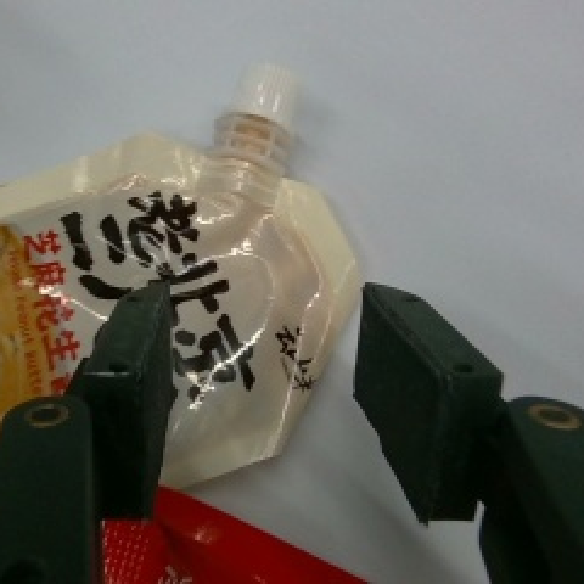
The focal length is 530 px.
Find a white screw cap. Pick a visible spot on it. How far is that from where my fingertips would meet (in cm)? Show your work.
Where the fingertips would meet: pixel (262, 322), depth ≈ 11.2 cm
White screw cap: pixel (268, 86), depth ≈ 13.8 cm
Ahead = object depth - fingertip depth = 13.8 - 11.2 = 2.6 cm
Right of the fingertips ≈ 0.4 cm
Down from the fingertips ≈ -6.0 cm
Straight-line distance = sqrt(ahead^2 + right^2 + down^2) = sqrt(2.6^2 + 0.4^2 + (-6.0)^2) = 6.6 cm
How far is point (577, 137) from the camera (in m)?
0.15
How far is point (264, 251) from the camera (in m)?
0.13
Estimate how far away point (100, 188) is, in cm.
14.6
